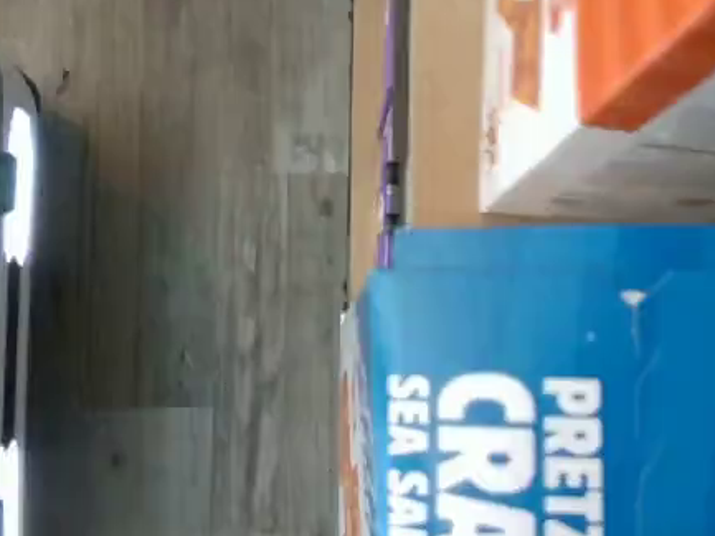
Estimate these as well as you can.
**Question:** More than 2 metres between the camera and the spot at (241, 251)?
**Answer:** no

**Question:** How far does the camera sit from the spot at (139, 396)?
**Answer:** 1.026 metres

**Question:** Estimate the camera's range to the spot at (129, 256).
**Answer:** 1.039 metres

**Question:** What distance is the spot at (416, 81) from the camera at?
**Answer:** 0.333 metres

**Question:** Please determine how far apart the spot at (416, 81) and the spot at (506, 42) are.
**Answer:** 0.055 metres

**Question:** I want to know how far the spot at (60, 164) is from the camera.
**Answer:** 1.044 metres

